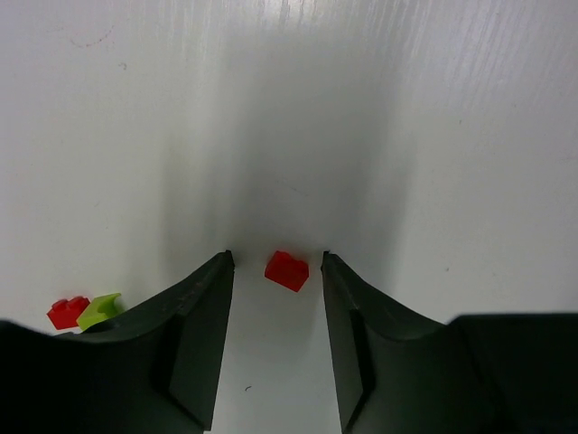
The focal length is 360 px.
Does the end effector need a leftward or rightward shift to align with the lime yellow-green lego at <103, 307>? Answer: left
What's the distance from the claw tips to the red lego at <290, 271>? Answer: 0.007 m
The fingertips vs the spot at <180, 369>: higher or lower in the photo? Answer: higher
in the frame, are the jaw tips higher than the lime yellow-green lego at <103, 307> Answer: yes
